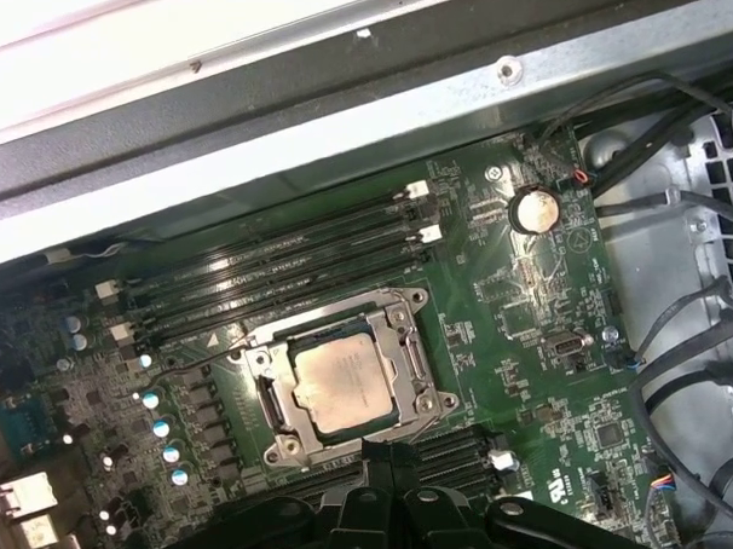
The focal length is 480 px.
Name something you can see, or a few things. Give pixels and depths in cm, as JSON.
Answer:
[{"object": "cpu", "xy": [344, 380], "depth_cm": 23.4}]

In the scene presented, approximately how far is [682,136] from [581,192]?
0.067 m

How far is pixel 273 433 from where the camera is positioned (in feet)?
0.781

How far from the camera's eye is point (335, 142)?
8.4 centimetres

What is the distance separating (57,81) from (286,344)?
0.179 m

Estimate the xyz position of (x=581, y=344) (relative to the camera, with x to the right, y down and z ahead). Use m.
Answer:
(0.104, 0.034, 0.232)

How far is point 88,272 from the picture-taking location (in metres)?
0.234

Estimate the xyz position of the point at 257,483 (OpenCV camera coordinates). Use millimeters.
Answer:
(-57, 108, 245)

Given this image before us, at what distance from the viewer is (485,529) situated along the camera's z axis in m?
0.107

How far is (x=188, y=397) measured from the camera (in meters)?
0.239

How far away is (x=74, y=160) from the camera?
0.081 metres

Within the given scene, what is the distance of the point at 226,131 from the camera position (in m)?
0.083

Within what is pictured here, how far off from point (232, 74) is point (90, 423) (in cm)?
22.7

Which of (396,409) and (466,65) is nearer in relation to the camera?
(466,65)

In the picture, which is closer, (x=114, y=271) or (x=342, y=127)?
(x=342, y=127)

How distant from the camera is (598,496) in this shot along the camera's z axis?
25.1 centimetres

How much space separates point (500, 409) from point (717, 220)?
0.150 metres
